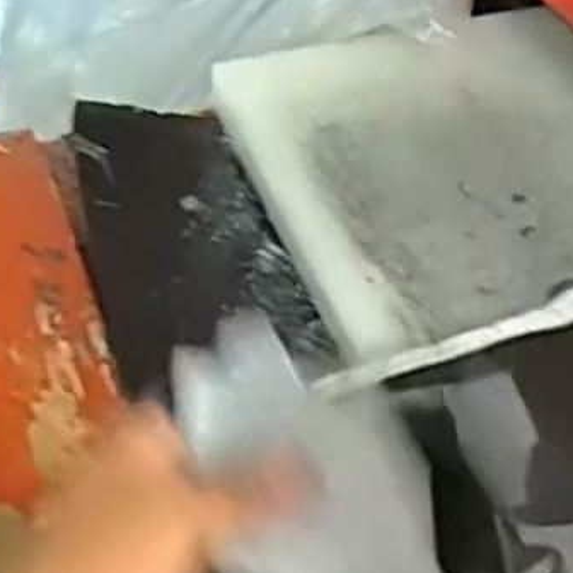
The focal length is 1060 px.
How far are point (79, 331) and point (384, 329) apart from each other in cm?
18.2

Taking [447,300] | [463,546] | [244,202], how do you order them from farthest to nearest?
1. [244,202]
2. [447,300]
3. [463,546]

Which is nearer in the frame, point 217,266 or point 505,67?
point 217,266

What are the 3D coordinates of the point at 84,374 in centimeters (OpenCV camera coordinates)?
(-11.4, 4.8, 62.8)

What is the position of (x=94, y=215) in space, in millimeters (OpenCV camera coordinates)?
(-122, -46, 692)

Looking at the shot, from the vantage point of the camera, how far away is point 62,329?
650 millimetres

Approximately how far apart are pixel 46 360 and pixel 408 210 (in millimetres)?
246

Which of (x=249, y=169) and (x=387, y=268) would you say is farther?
(x=249, y=169)

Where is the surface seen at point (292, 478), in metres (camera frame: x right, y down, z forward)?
(0.003, 0.069, 0.399)

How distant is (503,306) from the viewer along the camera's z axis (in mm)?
656

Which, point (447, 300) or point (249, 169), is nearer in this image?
point (447, 300)

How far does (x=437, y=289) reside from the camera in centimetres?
66.2

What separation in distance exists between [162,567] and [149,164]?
38.7 centimetres

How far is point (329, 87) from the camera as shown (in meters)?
0.782

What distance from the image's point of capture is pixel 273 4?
2.934ft

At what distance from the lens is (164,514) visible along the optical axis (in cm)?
40.2

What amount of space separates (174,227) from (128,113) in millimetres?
102

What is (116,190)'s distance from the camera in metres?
0.709

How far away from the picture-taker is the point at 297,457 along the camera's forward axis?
39.6cm

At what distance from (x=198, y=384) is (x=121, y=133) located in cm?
37.5

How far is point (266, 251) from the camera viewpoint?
2.377 ft

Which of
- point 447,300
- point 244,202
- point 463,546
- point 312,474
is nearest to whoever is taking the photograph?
point 463,546

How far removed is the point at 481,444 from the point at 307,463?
205mm
